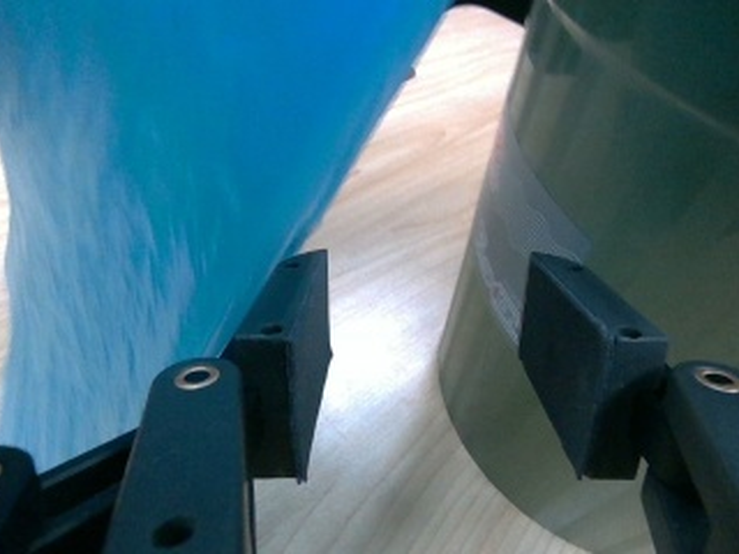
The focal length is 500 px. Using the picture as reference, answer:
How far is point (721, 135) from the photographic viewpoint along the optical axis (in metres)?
0.090

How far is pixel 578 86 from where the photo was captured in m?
0.112

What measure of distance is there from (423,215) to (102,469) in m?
0.277

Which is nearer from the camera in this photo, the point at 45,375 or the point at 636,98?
the point at 636,98

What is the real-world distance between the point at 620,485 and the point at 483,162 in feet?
0.883

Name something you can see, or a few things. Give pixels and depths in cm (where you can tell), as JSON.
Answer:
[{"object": "bin wall", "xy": [700, 208], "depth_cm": 9.9}, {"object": "hanging bag", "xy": [169, 174]}]

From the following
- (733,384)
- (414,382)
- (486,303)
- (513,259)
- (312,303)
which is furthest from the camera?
(414,382)

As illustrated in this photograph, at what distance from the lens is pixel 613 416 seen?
0.248ft

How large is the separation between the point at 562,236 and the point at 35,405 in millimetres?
195

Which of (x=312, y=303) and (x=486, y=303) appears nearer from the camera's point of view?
(x=312, y=303)

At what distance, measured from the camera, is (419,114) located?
416 mm

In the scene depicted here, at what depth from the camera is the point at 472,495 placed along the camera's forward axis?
205 mm

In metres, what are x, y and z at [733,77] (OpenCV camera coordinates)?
(0.063, -0.035, 0.085)

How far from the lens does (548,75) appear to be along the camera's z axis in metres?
0.121

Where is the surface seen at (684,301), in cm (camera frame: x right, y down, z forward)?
(7.1, 0.5, 11.1)

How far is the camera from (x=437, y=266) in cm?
29.5

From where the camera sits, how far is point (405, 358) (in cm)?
24.6

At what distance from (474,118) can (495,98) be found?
0.175ft
